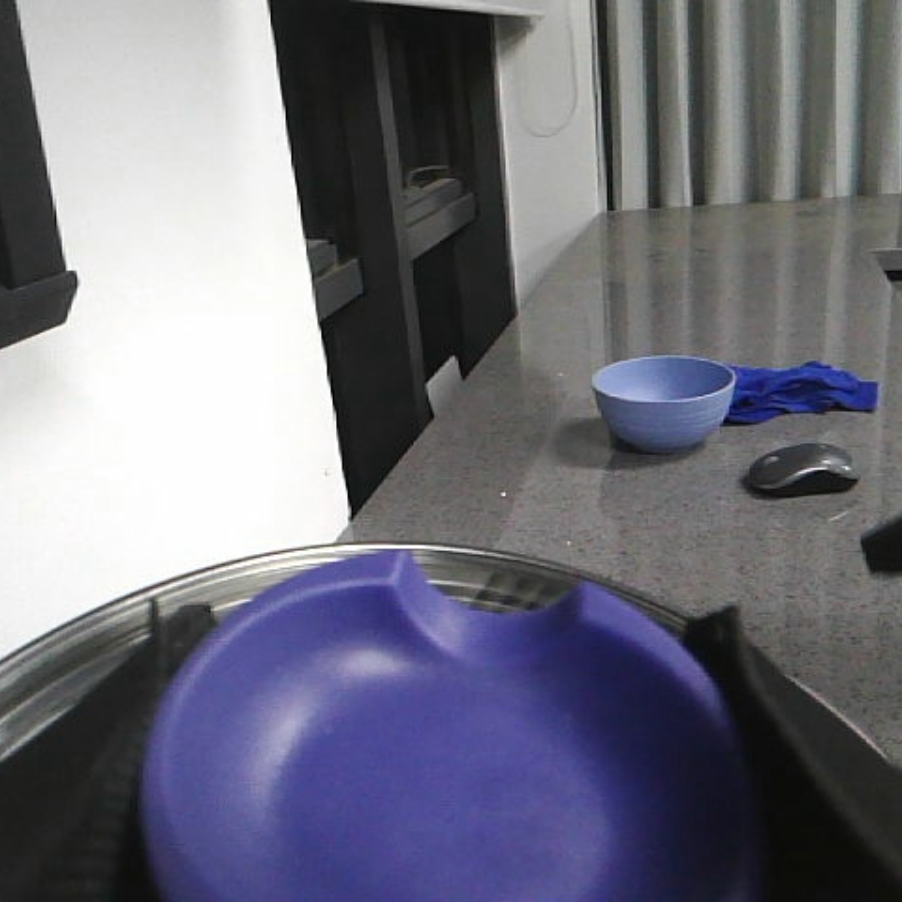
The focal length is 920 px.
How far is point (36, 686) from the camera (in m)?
0.17
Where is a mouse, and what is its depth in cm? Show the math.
Location: (816, 468)
Endpoints: (798, 445), (803, 494)
Size in the image = sqrt((803 - 798)**2 + (494 - 445)**2) = 49 px
True size ~ 4.4 cm
Depth = focal length * true size / size in the image = 920 * 4.4 / 49 = 82.6 cm
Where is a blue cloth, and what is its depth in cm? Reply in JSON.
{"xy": [812, 386], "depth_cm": 102.1}
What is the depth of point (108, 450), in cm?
53.8
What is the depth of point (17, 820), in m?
0.07
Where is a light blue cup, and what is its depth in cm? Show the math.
Location: (662, 403)
Endpoints: (598, 404), (730, 404)
Size in the image = 730 - 598 = 132 px
True size ~ 12.8 cm
Depth = focal length * true size / size in the image = 920 * 12.8 / 132 = 89.2 cm
